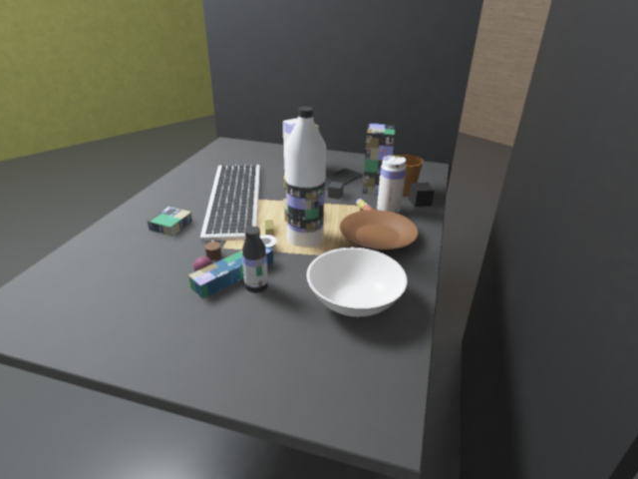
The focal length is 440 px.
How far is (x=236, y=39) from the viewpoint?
1.458 metres

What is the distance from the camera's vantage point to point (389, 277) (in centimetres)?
87.9

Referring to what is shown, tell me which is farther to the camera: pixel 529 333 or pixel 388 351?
pixel 529 333

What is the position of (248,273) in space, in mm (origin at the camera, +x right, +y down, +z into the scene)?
(-138, 67, 856)

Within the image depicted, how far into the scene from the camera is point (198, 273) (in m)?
0.871

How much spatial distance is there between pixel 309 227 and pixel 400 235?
23.3cm

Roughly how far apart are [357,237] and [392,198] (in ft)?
0.521

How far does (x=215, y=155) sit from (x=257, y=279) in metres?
0.781

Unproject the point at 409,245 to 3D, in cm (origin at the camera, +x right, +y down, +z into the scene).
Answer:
(21.4, 1.5, 103.9)

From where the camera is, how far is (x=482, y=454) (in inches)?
43.05

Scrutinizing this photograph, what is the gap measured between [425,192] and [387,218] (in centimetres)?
14.9

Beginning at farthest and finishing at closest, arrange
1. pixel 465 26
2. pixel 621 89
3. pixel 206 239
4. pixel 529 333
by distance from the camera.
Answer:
pixel 465 26 > pixel 206 239 > pixel 529 333 > pixel 621 89

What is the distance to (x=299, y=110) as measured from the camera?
88.9 cm

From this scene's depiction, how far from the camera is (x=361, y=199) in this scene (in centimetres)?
124.3

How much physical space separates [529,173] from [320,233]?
1.809ft

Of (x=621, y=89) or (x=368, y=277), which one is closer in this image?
(x=621, y=89)

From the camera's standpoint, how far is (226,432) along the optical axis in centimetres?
148.4

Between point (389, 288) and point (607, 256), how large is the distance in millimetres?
386

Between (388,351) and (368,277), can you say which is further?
(368,277)

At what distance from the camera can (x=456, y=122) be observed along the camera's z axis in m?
1.399

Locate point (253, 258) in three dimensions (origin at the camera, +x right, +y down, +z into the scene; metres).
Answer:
(-0.125, 0.037, 0.835)

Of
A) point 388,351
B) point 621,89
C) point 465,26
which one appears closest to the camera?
point 621,89

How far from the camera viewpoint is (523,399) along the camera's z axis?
827mm
